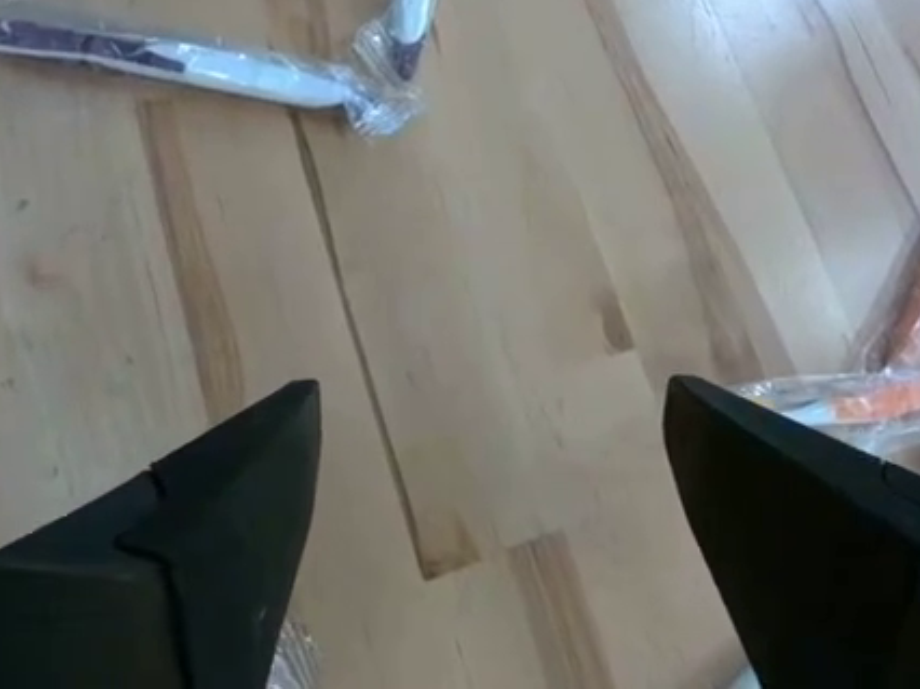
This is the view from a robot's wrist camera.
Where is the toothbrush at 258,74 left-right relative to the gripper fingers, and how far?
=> Left 66 millimetres
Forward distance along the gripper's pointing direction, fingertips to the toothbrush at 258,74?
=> Roughly 124 millimetres
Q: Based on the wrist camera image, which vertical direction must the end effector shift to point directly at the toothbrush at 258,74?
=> Up
